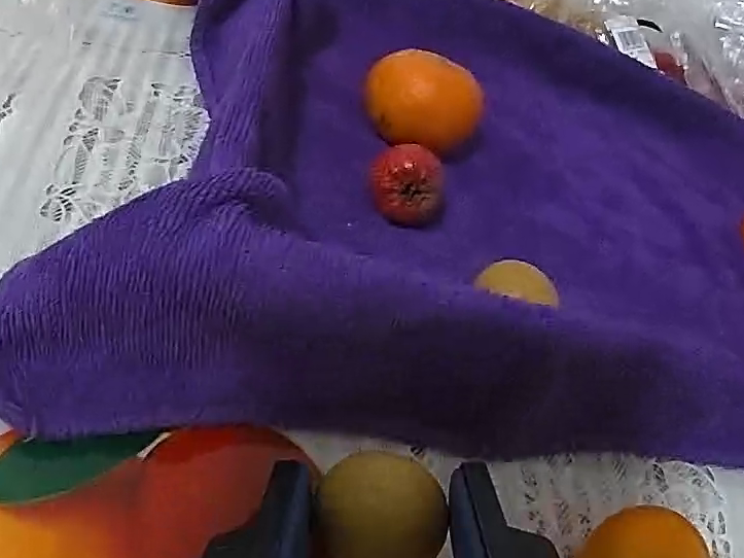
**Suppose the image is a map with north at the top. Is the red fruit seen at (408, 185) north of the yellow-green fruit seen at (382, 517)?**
Yes.

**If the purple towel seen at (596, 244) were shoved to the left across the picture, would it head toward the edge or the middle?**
The middle.

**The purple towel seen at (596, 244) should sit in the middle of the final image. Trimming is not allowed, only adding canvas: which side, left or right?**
Right.

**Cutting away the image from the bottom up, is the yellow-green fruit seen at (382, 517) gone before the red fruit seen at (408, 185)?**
Yes.

